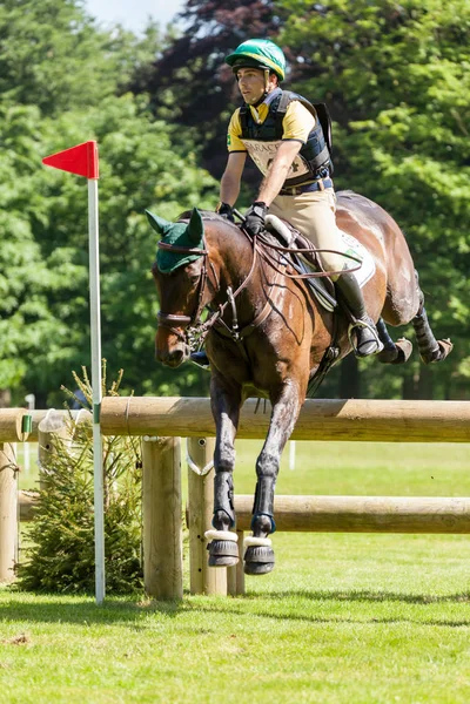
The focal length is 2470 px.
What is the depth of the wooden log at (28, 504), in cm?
2028.1
